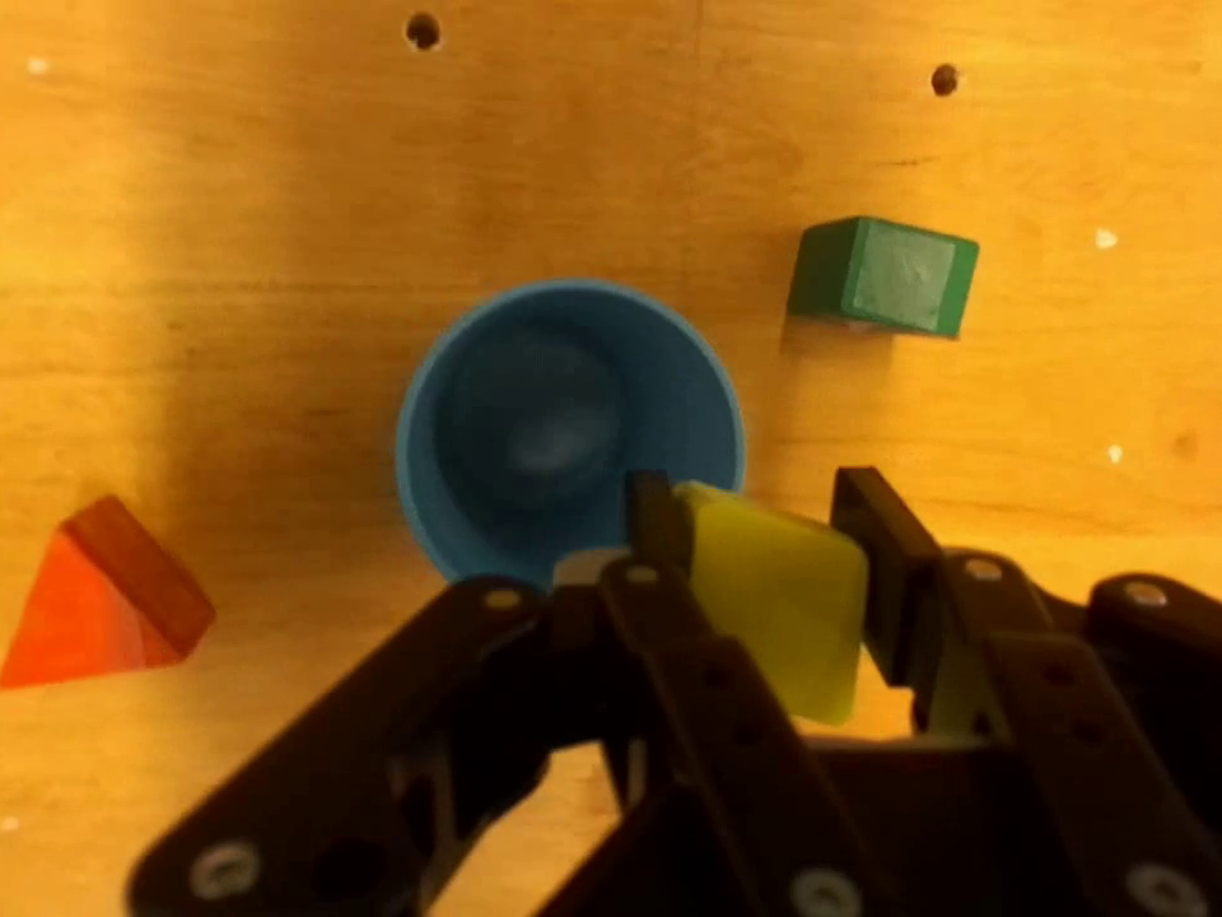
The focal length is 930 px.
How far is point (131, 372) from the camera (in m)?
0.298
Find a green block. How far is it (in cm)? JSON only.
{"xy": [885, 271], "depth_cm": 27.8}
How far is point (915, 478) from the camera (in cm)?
34.2
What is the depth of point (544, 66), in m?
0.302
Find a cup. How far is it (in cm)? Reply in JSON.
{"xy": [569, 390], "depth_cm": 31.2}
